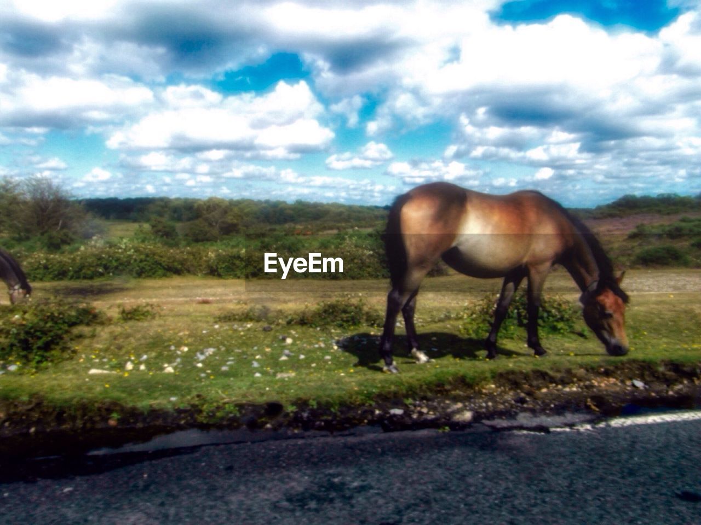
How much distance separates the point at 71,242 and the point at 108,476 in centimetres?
2384

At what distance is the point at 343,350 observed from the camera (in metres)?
7.46

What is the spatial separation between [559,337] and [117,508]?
6.86 meters

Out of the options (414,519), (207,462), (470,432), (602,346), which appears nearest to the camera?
(414,519)

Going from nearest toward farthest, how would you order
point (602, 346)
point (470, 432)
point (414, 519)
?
point (414, 519) < point (470, 432) < point (602, 346)

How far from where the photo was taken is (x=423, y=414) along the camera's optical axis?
4.88 metres

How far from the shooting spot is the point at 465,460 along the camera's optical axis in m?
3.88

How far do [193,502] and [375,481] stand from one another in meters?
1.09

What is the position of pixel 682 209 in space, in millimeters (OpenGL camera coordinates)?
(10008, 1609, -17188)

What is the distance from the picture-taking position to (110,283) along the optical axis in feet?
61.7

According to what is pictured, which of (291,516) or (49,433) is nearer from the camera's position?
(291,516)

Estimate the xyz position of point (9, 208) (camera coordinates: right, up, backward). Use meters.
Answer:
(-16.28, 2.60, -27.20)

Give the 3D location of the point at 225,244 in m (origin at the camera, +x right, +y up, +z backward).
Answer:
(-5.10, 0.75, -23.27)

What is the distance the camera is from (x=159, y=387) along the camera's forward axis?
532 centimetres

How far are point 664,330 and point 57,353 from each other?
8.65 m

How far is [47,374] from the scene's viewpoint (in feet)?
19.5

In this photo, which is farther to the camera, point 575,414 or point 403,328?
point 403,328

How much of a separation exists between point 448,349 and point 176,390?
3967mm

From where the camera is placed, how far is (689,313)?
9.47 meters

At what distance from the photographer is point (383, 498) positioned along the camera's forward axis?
332 centimetres

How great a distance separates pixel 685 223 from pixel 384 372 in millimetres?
15832

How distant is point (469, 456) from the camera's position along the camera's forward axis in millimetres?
3953

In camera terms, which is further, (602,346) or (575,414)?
(602,346)
